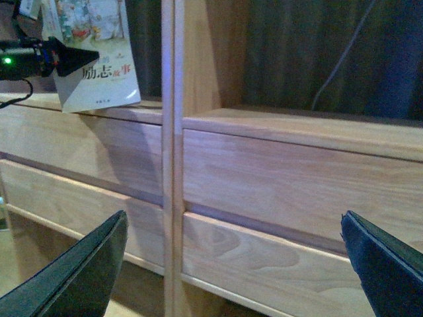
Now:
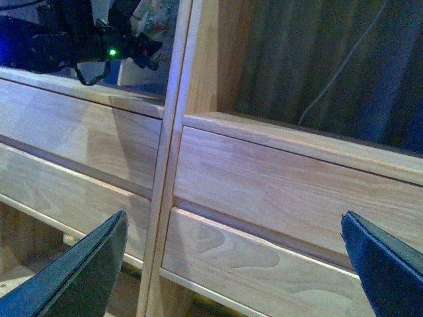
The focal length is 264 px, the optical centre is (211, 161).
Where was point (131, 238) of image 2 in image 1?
[149, 246]
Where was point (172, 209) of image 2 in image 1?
[185, 214]
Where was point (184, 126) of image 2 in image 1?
[184, 129]
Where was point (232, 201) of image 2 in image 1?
[242, 201]
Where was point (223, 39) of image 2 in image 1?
[217, 32]
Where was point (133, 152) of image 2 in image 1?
[139, 161]
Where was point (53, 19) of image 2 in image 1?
moved
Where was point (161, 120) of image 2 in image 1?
[161, 126]
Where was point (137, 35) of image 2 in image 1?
moved
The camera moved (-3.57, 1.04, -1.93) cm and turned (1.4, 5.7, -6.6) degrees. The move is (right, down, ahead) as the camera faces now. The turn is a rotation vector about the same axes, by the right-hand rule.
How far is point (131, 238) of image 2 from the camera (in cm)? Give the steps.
Same point in image 1: (149, 246)
Lens distortion: small
Corrected for the turn = (149, 246) rotated by (-1.4, -5.7, 6.6) degrees = (110, 246)
Shift in x = 110 - 131 = -21 px
Pixels from centre = 110 - 211 = -101 px
Depth = (focal length × move right - pixels from centre × move ahead) / shift = (264 × (-3.57) - (-101) × (-1.93)) / (-21) = (-942.48 - 194.93) / (-21) = -1137.41 / (-21) = 54.2 cm
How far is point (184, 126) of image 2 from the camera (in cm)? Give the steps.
Same point in image 1: (184, 129)
Lens distortion: small
Corrected for the turn = (184, 129) rotated by (-1.4, -5.7, 6.6) degrees = (161, 131)
Shift in x = 161 - 184 = -23 px
Pixels from centre = 161 - 211 = -50 px
Depth = (focal length × move right - pixels from centre × move ahead) / shift = (264 × (-3.57) - (-50) × (-1.93)) / (-23) = (-942.48 - 96.5) / (-23) = -1038.98 / (-23) = 45.2 cm
